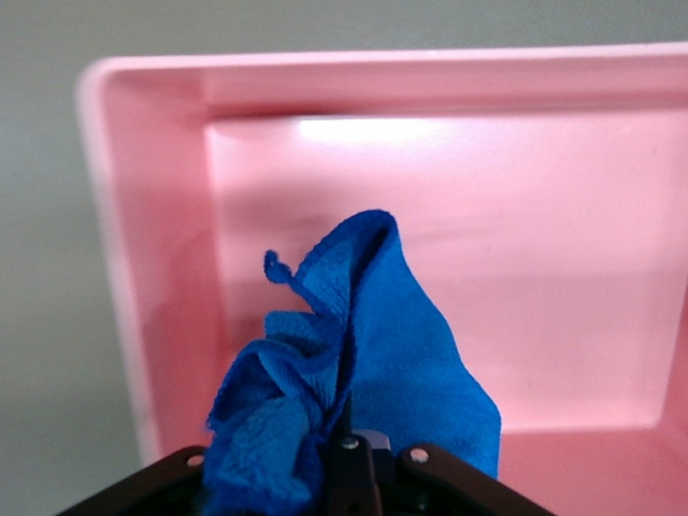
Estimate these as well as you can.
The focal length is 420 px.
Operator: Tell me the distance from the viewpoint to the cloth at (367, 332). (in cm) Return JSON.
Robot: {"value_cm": 15.0}
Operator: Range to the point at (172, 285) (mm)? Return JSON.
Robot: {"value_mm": 209}
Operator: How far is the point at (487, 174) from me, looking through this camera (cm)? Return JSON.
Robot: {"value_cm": 25.2}
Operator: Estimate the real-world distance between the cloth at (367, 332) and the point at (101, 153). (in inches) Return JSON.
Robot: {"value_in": 4.7}
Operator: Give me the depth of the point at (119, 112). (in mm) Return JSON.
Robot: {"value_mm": 161}
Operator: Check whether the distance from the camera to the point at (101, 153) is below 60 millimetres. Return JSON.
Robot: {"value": false}
